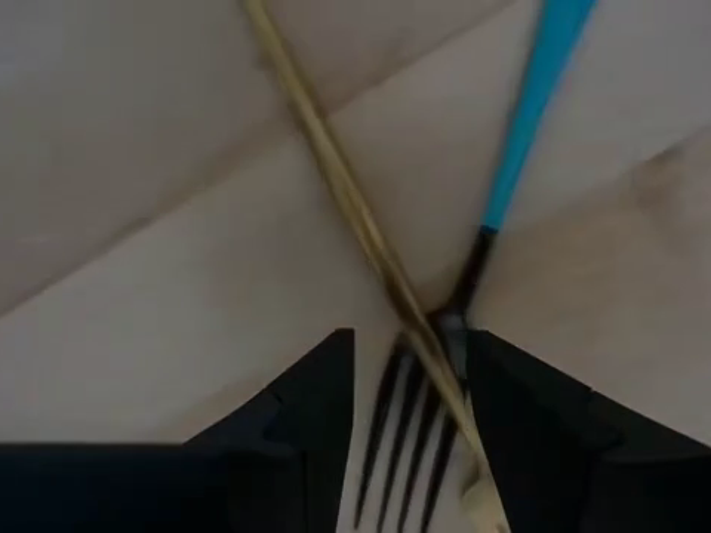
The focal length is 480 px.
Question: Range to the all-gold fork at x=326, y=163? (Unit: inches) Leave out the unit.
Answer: 4.5

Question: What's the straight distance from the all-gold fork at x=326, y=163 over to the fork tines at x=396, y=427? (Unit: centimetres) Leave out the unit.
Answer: 7.2

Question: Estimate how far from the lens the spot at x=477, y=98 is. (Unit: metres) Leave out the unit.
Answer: 0.109

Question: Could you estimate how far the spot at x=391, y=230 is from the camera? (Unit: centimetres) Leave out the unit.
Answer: 11.8

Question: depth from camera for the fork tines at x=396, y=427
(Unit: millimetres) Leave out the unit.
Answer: 130

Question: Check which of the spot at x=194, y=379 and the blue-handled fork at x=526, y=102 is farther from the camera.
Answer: spot at x=194, y=379

